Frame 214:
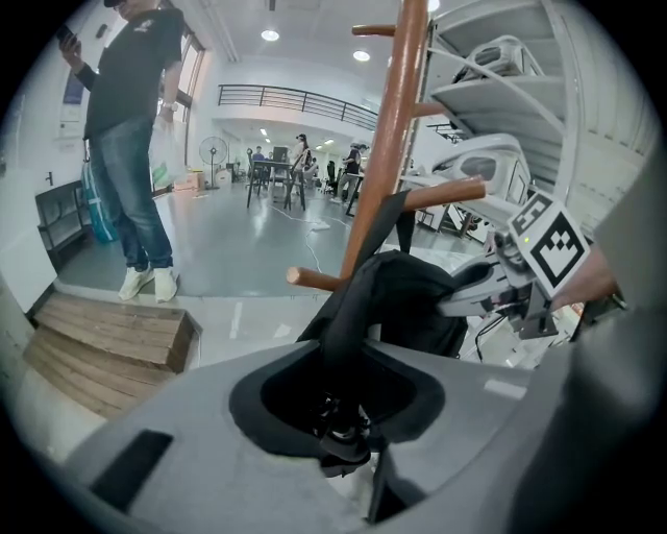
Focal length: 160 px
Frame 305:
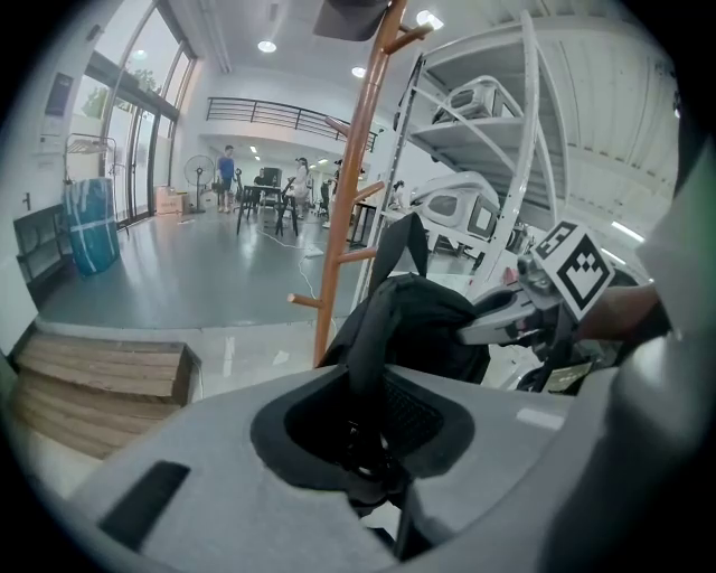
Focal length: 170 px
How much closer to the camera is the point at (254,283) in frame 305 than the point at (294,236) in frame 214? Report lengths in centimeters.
35.1

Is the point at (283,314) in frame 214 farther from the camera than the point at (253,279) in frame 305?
Nope.

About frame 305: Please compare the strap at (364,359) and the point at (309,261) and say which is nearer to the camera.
strap at (364,359)

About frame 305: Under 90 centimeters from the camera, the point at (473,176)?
Yep.

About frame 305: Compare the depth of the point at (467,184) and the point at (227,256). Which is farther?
point at (227,256)

